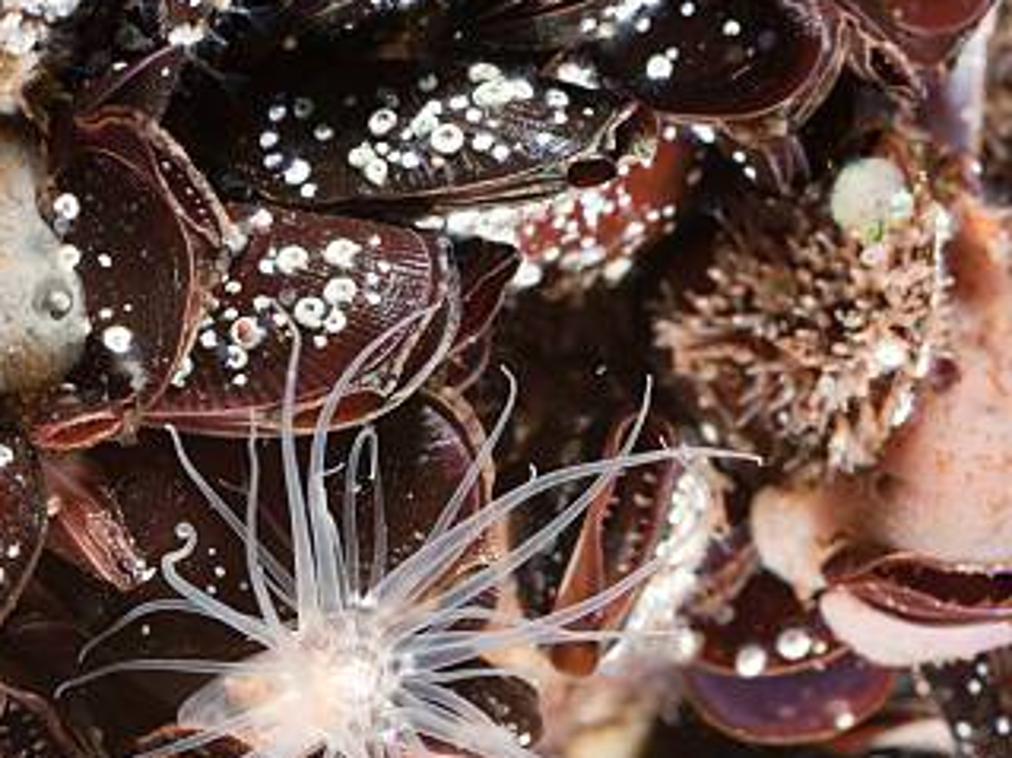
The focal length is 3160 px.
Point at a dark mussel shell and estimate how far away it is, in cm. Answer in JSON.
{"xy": [426, 137], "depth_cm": 25.3}
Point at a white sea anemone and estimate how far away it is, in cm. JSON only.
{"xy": [372, 661], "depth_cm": 25.5}
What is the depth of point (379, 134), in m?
0.252
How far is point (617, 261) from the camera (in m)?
0.276
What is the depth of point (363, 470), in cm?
25.7
